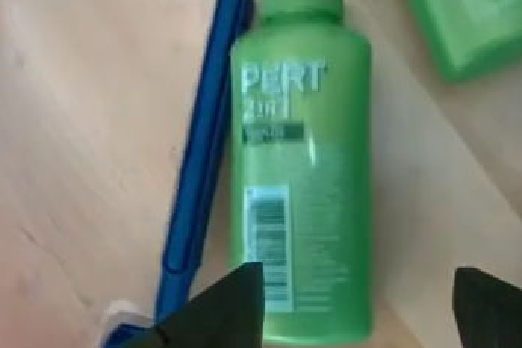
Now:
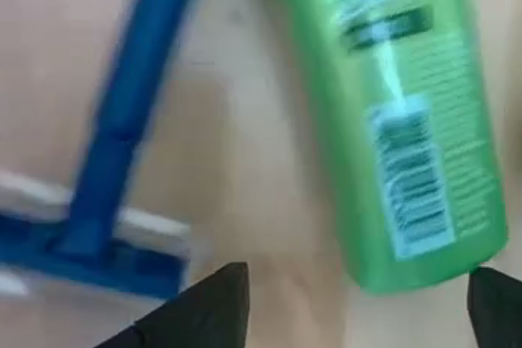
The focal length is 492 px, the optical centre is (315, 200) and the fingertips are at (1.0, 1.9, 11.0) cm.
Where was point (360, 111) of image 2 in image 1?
[243, 190]
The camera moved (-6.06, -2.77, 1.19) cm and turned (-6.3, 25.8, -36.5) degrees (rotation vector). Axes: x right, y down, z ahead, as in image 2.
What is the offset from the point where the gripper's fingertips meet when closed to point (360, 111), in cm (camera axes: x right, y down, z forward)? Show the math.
In image 1: (243, 190)
Lens distortion: small
Corrected for the turn = (243, 190) rotated by (6.3, -25.8, 36.5) degrees = (42, 4)
Disparity in x = 42 - 360 = -318 px
Pixels from centre = 42 - 315 = -273 px
Depth = (focal length * move right - pixels from centre * move ahead) / disparity = (492 * (-6.06) - (-273) * 1.19) / (-318) = (-2981.52 - (-324.87)) / (-318) = -2656.65 / (-318) = 8.4 cm
Right of the camera = (x - centre x) * depth / focal length = (360 - 315) * 8.4 / 492 = 0.8 cm
Down from the camera = (y - centre y) * depth / focal length = (111 - 200) * 8.4 / 492 = -1.5 cm
Offset = (right, down, depth) - fingertips = (0.8, -1.5, 8.4) - (1.0, 1.9, 11.0) = (-0.2, -3.4, -2.6) cm
Between the fingers? no
